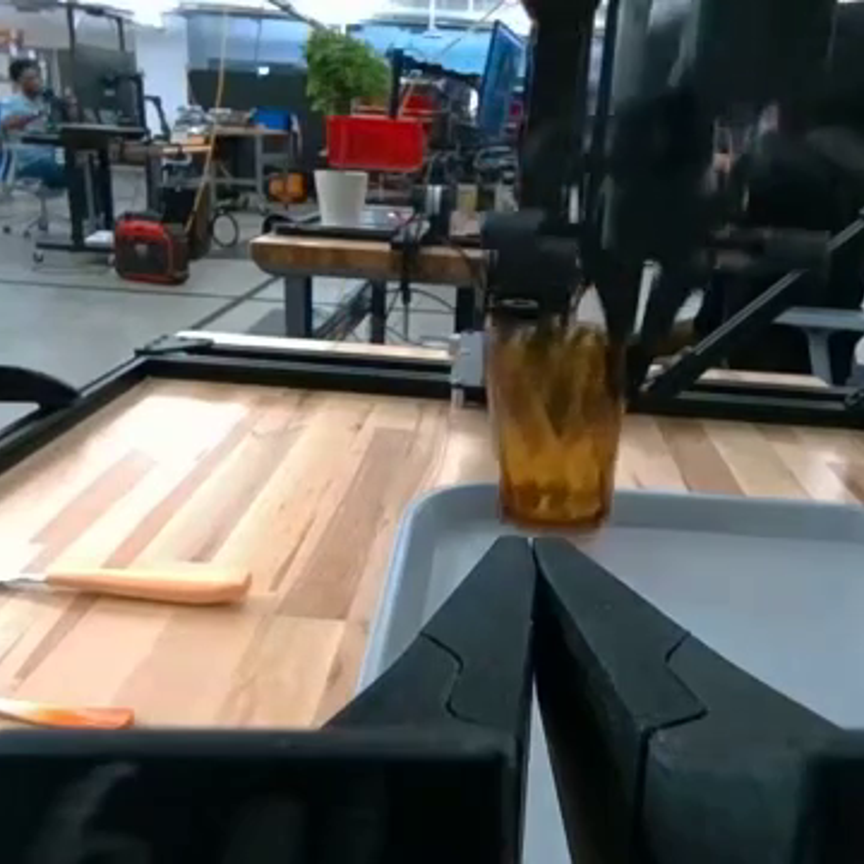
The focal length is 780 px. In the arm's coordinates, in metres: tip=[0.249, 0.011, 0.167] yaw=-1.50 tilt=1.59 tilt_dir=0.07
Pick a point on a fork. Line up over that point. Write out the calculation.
Fork: at (54, 577)
Going straight down, the gripper lands: below the picture
Offset right in the picture ≈ -0.233 m
Offset up in the picture ≈ 0.282 m
Picture right, in the arm's axes = (cos(yaw), sin(yaw)) = (cos(-1.50), sin(-1.50)) = (0.071, -0.997)
Picture up, in the arm's axes = (-sin(yaw), cos(yaw)) = (0.997, 0.071)
Move = offset right × picture right + offset up × picture up = -0.233 × (0.071, -0.997) + 0.282 × (0.997, 0.071) = (0.265, 0.252) m
Goal = tip + move = (0.249, 0.011) + (0.265, 0.252) = (0.514, 0.263) m
Distance to move = √(0.265² + 0.252²) = 0.366 m
Lined up before moving (within 0.02 m)? 0.366 ≥ 0.02, so no
